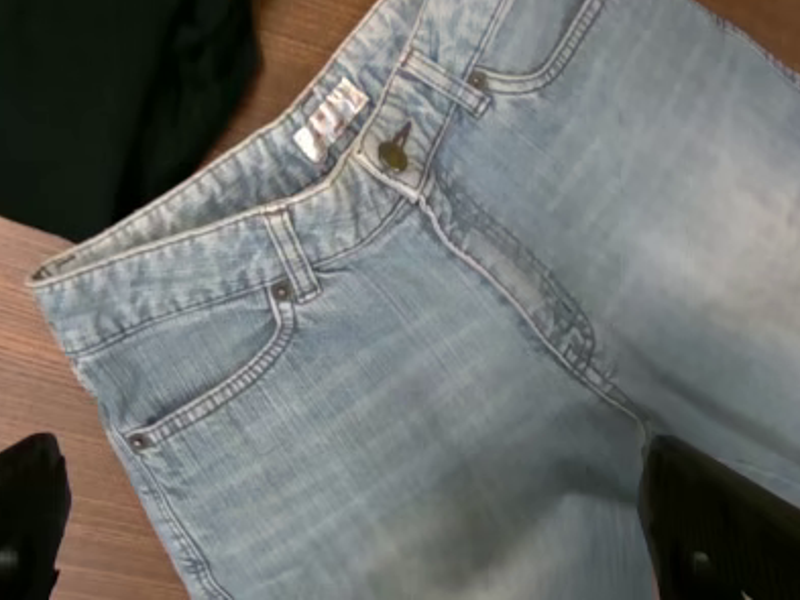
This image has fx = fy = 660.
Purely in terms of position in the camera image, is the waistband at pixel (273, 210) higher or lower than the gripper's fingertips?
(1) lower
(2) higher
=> (2)
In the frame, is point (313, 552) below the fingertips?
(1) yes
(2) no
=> (1)
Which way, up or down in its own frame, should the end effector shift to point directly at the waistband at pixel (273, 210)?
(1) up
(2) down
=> (2)
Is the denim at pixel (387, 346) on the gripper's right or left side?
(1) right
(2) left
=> (1)
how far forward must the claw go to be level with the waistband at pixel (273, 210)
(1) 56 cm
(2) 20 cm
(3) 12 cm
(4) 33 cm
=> (2)
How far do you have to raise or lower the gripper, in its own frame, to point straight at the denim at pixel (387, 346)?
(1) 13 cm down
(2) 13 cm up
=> (1)
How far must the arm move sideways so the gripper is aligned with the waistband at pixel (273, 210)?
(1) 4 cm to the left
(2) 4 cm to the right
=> (1)
